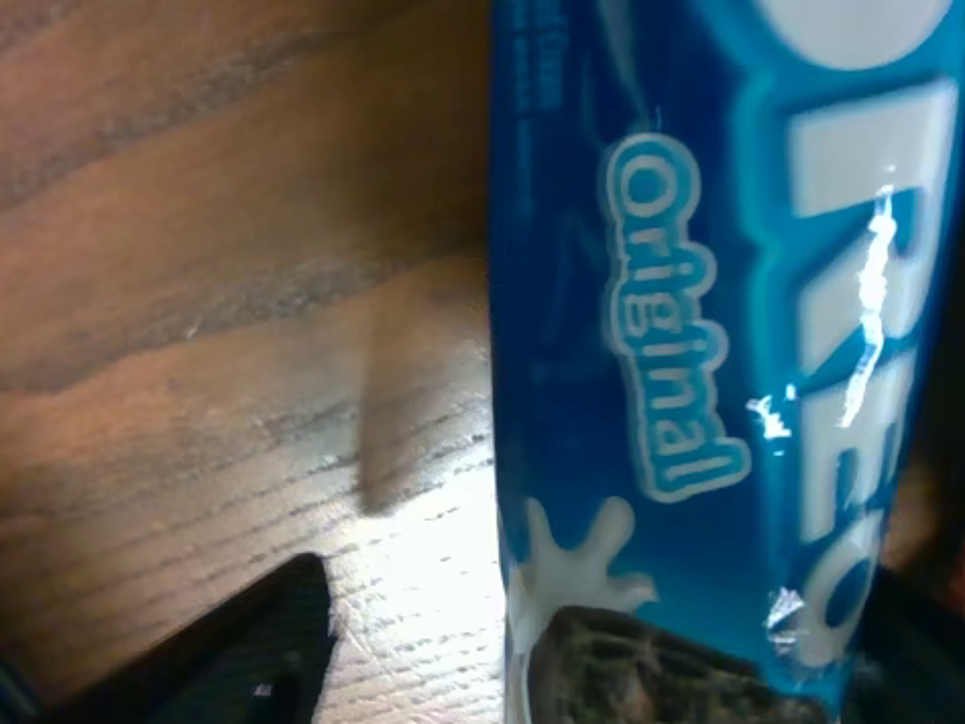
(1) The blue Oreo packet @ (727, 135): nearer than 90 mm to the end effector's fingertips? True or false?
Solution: True
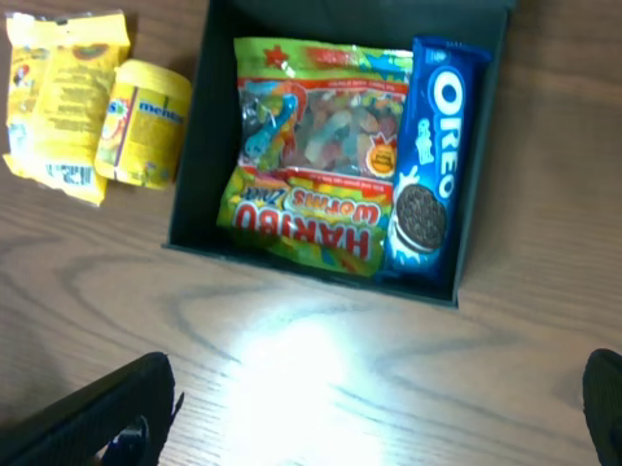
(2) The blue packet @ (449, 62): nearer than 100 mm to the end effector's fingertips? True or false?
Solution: False
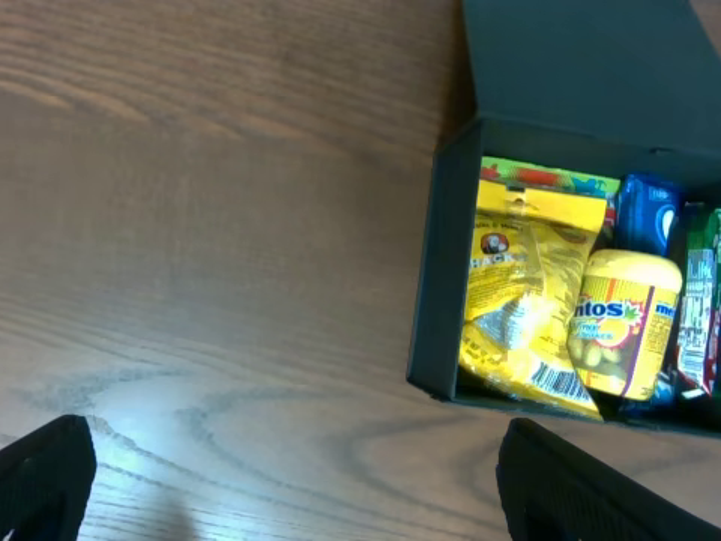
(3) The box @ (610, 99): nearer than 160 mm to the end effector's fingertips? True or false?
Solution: False
